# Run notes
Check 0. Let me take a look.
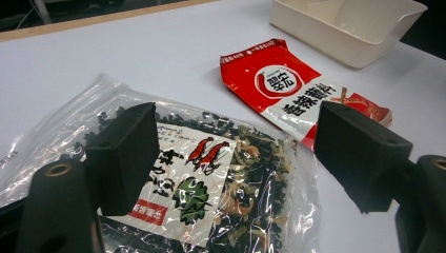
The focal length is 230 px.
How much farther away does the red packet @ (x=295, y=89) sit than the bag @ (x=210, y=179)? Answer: About 14.0 centimeters.
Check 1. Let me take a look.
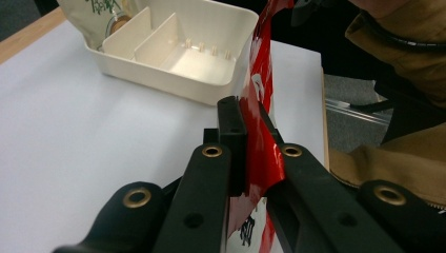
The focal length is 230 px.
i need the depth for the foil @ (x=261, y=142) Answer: About 8.1 centimeters.
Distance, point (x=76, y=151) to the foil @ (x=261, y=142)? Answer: About 27.7 centimeters.
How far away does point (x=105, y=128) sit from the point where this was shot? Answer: About 30.4 centimeters.
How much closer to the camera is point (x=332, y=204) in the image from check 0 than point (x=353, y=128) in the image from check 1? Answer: 115.3 centimeters.
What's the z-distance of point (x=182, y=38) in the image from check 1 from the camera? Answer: About 41.5 centimeters.
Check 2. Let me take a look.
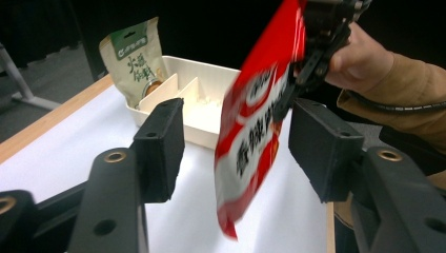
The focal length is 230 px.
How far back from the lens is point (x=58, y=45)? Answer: About 220.6 centimeters.
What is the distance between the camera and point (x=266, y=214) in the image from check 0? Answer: About 17.6 centimeters.
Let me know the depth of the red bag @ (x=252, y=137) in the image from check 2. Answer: About 19.9 centimeters.
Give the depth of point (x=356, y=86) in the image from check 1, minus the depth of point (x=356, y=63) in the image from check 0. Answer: 123.2 centimeters.
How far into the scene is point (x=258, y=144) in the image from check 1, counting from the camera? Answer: About 8.3 centimeters.
